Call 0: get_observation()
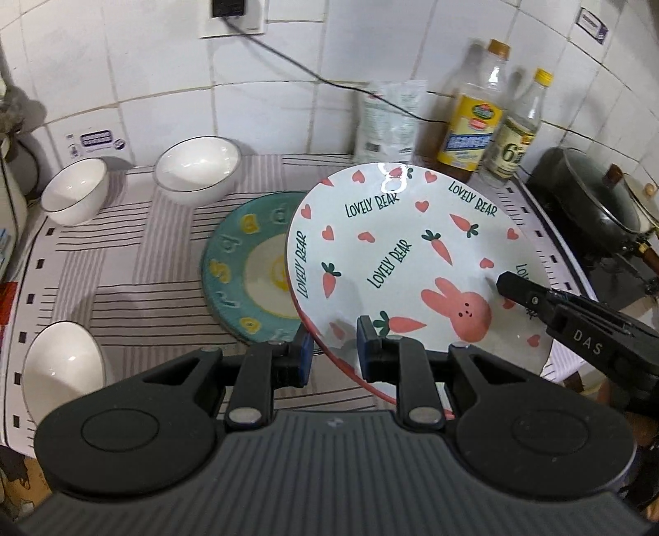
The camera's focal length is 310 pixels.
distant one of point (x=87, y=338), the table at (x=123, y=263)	The table at (x=123, y=263)
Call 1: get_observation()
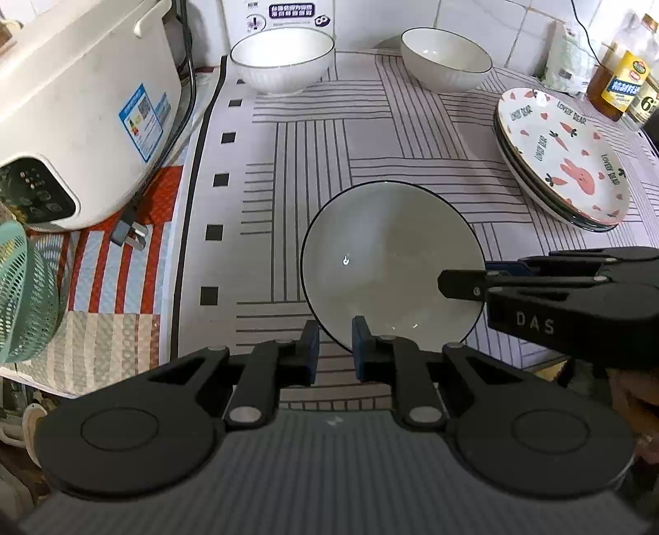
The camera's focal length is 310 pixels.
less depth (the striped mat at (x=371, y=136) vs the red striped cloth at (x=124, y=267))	The red striped cloth
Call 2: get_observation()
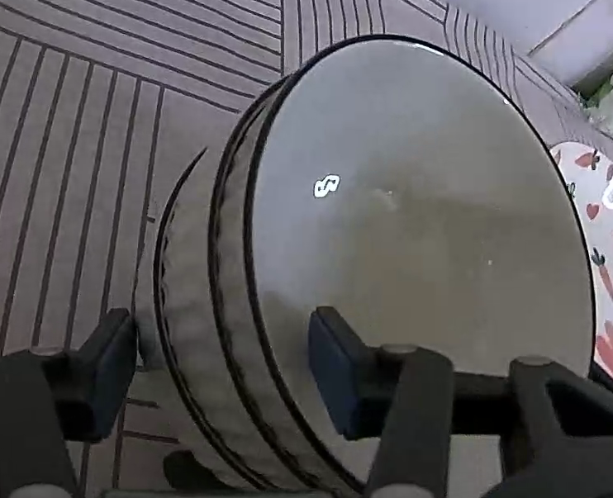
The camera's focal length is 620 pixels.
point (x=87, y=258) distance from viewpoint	7.5in
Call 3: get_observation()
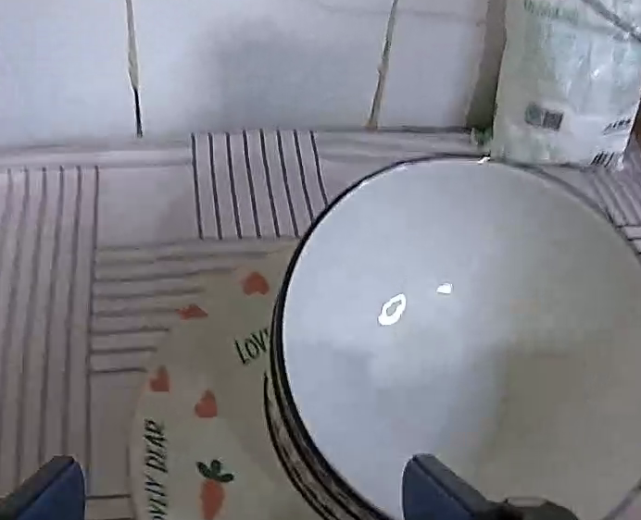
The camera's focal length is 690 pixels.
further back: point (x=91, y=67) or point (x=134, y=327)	Point (x=91, y=67)
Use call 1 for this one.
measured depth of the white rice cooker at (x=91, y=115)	6.3in
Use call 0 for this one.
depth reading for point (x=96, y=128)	13.5in
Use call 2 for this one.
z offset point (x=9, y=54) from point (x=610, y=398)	4.4in
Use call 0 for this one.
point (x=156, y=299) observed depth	11.9in
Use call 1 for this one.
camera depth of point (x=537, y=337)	3.9in
